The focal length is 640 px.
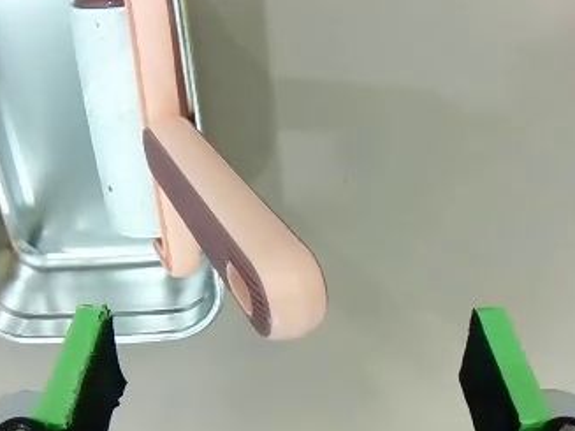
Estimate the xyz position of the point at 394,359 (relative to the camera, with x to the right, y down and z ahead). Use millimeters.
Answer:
(64, 87, 374)

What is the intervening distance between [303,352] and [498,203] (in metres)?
0.141

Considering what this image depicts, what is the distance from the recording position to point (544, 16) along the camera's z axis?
268 millimetres

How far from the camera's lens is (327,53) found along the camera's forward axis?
276 millimetres

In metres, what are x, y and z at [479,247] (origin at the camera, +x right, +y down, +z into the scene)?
(0.103, 0.018, 0.333)

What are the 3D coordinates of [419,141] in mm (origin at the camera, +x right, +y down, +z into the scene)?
(63, -35, 300)

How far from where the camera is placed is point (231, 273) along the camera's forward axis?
16.4cm

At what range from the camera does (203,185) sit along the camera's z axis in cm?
18.0

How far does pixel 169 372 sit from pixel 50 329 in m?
0.102

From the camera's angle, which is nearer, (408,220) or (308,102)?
(308,102)

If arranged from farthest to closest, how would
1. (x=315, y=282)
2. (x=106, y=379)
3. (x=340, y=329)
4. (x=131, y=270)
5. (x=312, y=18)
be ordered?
1. (x=340, y=329)
2. (x=131, y=270)
3. (x=312, y=18)
4. (x=315, y=282)
5. (x=106, y=379)

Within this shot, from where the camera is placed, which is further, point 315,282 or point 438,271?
point 438,271

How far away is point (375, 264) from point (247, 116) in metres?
0.107

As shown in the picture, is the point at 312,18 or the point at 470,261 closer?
the point at 312,18

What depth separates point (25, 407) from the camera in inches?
4.29

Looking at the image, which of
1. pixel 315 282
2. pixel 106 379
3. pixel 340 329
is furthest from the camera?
pixel 340 329

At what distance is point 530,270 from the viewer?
343 mm

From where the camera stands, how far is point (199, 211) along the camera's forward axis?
0.587 ft

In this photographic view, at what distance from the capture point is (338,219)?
0.321 metres

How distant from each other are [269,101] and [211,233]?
0.130 metres

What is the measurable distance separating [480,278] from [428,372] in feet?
0.244

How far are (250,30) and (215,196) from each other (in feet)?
0.402

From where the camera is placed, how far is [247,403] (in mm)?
390
